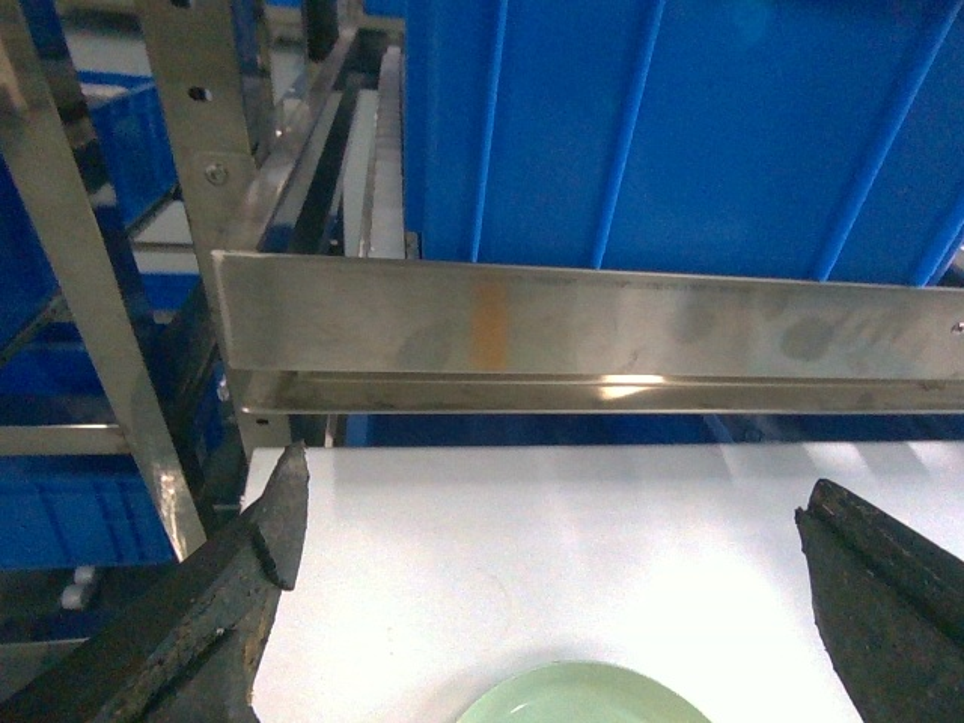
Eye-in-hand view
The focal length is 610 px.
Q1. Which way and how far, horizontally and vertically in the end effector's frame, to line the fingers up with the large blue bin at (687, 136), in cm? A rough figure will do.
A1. Right by 9 centimetres and up by 2 centimetres

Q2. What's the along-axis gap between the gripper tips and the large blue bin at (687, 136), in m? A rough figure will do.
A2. About 0.23 metres

